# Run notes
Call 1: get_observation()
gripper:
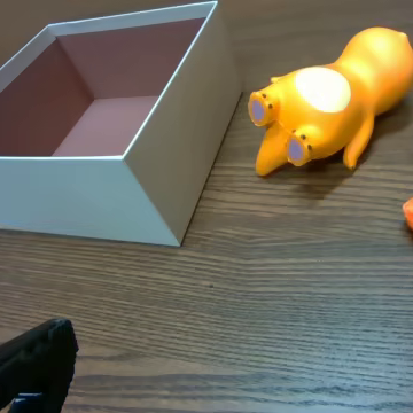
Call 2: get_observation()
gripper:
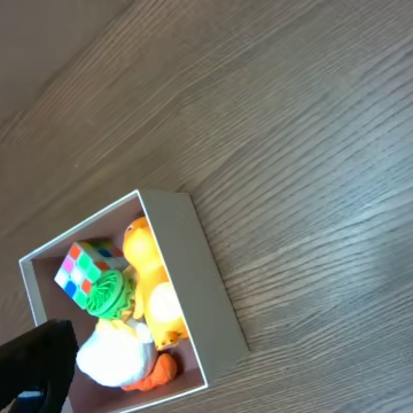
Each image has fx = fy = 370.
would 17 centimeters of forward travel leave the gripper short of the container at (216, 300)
yes
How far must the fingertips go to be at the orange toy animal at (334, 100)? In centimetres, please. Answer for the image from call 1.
roughly 19.2 centimeters
